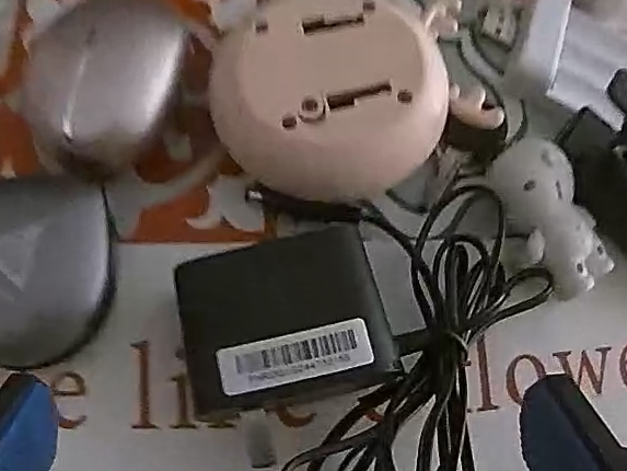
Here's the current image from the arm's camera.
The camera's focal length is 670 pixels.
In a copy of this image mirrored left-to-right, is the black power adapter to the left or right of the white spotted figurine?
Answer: Right
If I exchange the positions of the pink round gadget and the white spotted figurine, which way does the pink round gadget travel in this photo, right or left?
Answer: Right
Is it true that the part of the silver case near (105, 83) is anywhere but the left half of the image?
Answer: No
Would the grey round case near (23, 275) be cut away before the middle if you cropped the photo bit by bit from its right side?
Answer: No
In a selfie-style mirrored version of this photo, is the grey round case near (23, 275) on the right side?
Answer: Yes
